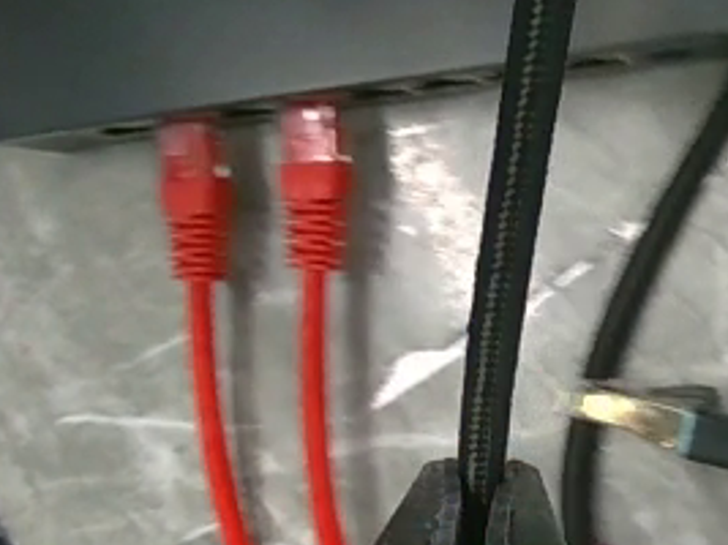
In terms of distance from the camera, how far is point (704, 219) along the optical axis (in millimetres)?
207

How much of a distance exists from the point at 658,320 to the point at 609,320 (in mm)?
10

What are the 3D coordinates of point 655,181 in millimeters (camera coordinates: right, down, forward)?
(58, -18, 211)

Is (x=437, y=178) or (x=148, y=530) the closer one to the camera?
(x=437, y=178)

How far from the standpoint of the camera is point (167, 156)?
23.7cm

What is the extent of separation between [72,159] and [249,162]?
47 mm

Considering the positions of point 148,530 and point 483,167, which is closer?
point 483,167

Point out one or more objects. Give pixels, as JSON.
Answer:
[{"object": "black braided cable", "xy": [513, 227]}]

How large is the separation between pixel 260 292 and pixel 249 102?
0.047m

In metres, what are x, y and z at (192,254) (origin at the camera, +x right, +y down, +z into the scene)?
(-0.036, -0.003, 0.236)

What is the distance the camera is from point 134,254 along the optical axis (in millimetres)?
260

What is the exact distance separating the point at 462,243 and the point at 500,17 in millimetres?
50

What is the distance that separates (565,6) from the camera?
4.55 inches

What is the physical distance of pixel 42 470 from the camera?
0.892 feet

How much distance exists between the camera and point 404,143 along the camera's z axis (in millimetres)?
232

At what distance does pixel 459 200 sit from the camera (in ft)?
0.745

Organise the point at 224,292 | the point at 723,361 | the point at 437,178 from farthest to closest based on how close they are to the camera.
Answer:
the point at 224,292
the point at 437,178
the point at 723,361

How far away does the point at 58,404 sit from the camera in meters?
0.269
